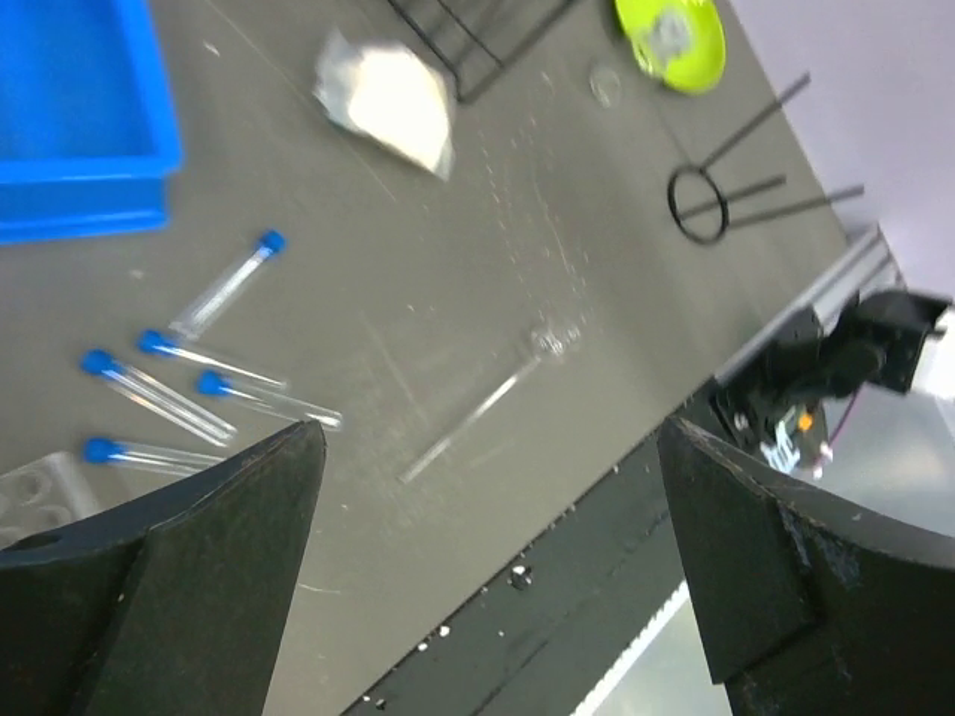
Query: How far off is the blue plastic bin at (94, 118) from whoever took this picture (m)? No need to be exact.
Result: about 0.33 metres
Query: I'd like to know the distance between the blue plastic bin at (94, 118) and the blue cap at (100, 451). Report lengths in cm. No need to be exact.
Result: about 19 centimetres
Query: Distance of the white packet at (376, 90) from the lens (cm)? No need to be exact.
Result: about 39 centimetres
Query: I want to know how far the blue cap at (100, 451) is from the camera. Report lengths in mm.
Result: about 303 millimetres
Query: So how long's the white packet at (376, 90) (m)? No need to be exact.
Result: about 0.10 metres
